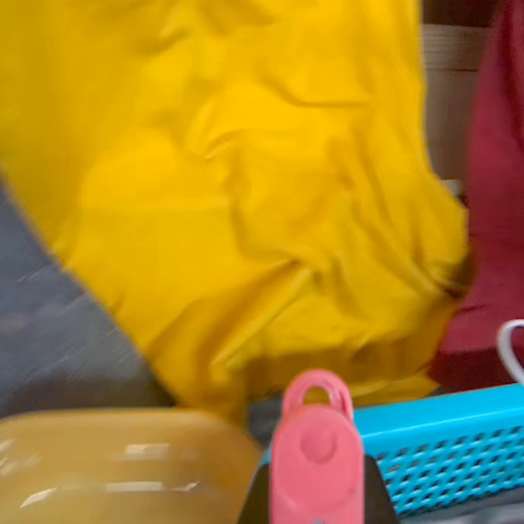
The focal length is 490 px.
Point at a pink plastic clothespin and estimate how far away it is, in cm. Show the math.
Pixel: (313, 499)
Endpoints: (269, 508), (364, 507)
Size in pixels = sqrt((364 - 269)**2 + (508 - 507)**2) = 95 px
True size ~ 1.3 cm
Depth = focal length * true size / size in pixels = 490 * 1.3 / 95 = 6.7 cm
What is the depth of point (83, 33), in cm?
25.3
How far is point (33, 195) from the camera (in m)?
0.267
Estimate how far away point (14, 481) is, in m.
0.243
